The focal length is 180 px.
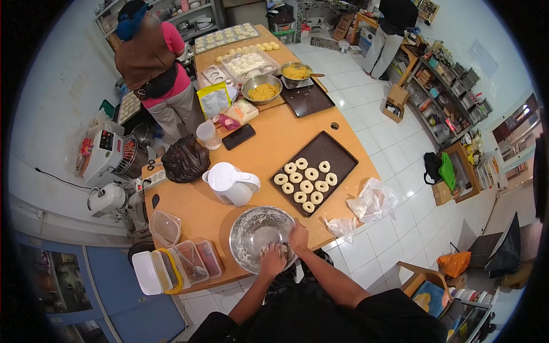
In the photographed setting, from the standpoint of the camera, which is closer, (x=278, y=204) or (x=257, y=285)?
(x=257, y=285)

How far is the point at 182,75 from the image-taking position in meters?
0.887

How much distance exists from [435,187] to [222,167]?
6.956 ft

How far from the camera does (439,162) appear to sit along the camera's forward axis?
1.415 meters

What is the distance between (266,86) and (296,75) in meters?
0.187

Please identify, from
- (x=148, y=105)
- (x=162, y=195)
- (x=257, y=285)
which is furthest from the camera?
(x=148, y=105)

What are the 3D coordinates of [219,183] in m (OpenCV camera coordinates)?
(-0.198, 0.018, 0.575)

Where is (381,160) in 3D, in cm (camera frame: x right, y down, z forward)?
(104.9, -17.5, 156.9)

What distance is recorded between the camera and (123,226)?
1.271 metres

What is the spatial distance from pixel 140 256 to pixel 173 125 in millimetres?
1207

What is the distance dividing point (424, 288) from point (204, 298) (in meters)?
1.820

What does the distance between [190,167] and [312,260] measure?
63.4 cm

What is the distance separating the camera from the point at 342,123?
871 mm

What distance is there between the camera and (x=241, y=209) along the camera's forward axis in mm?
780

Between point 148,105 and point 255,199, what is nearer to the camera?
point 255,199

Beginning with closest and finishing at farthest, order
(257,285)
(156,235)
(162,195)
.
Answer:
(257,285) < (156,235) < (162,195)

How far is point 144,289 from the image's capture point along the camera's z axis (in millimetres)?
377

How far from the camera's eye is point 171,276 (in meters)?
0.510

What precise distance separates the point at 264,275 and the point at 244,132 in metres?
0.653

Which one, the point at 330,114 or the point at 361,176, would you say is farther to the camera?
the point at 330,114

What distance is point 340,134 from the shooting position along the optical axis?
2.770 ft

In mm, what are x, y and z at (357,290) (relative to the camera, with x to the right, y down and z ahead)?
(204, 291, 351)

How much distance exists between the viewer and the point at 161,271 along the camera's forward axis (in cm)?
45.6
